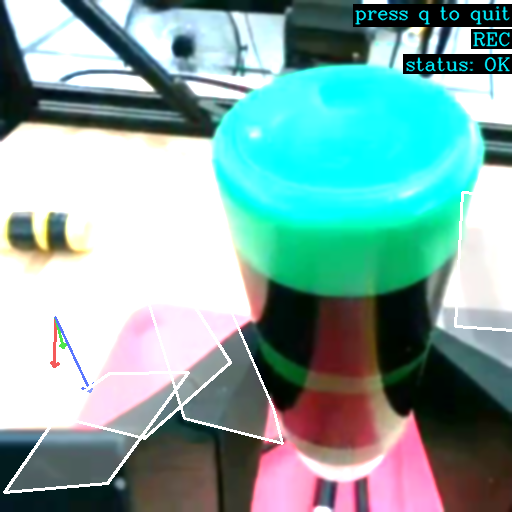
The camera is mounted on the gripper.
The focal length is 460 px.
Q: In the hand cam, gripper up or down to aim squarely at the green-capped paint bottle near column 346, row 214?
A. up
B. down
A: A
